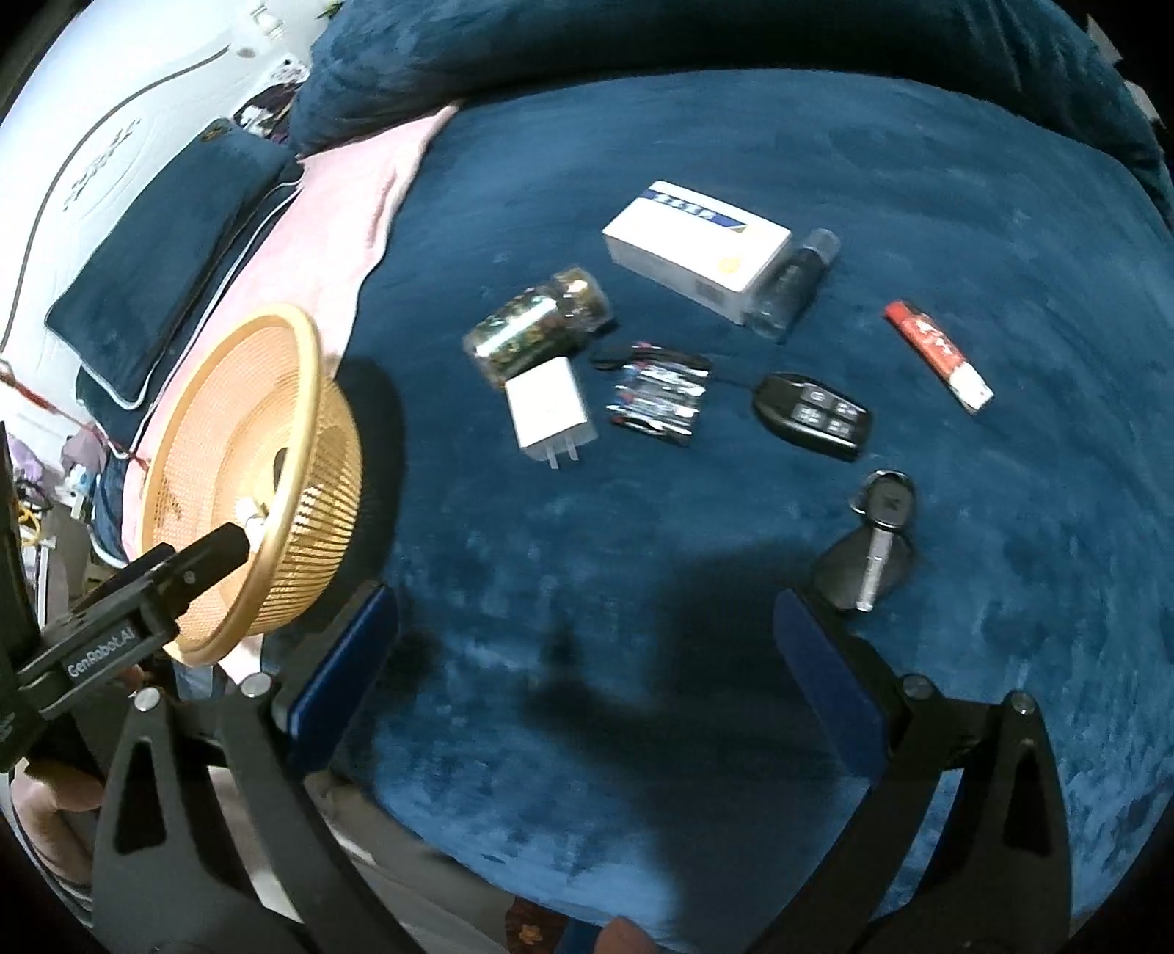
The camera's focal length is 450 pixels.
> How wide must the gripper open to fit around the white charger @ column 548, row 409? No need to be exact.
4 cm
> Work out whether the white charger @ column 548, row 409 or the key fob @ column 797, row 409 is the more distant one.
the white charger
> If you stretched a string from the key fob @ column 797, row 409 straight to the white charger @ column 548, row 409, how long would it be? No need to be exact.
13 cm
